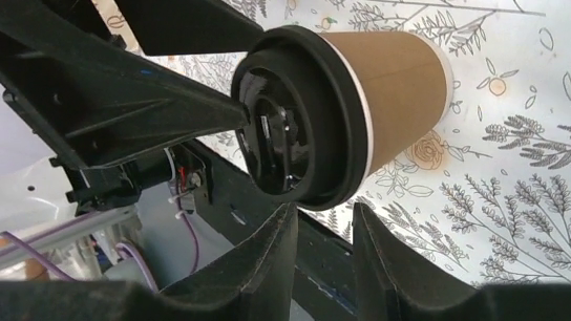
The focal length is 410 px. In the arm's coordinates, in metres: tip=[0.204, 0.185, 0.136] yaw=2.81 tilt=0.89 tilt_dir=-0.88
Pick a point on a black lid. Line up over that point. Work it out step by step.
Black lid: at (304, 155)
Going straight down, the gripper lands at: (493, 125)
Error right in the picture ≈ -0.027 m
Error up in the picture ≈ 0.009 m, ignoring height (the point only appears below the landing spot because of the viewpoint)
Picture right, in the arm's axes = (cos(yaw), sin(yaw)) = (cos(2.81), sin(2.81)) = (-0.946, 0.326)
Picture up, in the arm's axes = (-sin(yaw), cos(yaw)) = (-0.326, -0.946)
Move = error right × picture right + error up × picture up = -0.027 × (-0.946, 0.326) + 0.009 × (-0.326, -0.946) = (0.023, -0.017) m
New position = tip + move = (0.204, 0.185) + (0.023, -0.017) = (0.227, 0.168) m
Distance to move = √(0.023² + (-0.017)²) = 0.029 m
Lined up to begin with (within 0.02 m)? 0.029 ≥ 0.02, so no
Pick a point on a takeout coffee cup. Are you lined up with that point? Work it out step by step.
Takeout coffee cup: at (338, 102)
Going straight down, the gripper lands at: (493, 125)
Error right in the picture ≈ -0.021 m
Error up in the picture ≈ 0.031 m
Picture right, in the arm's axes = (cos(yaw), sin(yaw)) = (cos(2.81), sin(2.81)) = (-0.946, 0.326)
Picture up, in the arm's axes = (-sin(yaw), cos(yaw)) = (-0.326, -0.946)
Move = error right × picture right + error up × picture up = -0.021 × (-0.946, 0.326) + 0.031 × (-0.326, -0.946) = (0.010, -0.036) m
New position = tip + move = (0.204, 0.185) + (0.010, -0.036) = (0.214, 0.149) m
Distance to move = √(0.010² + (-0.036)²) = 0.037 m
Lined up (within 0.02 m)? 0.037 ≥ 0.02, so no
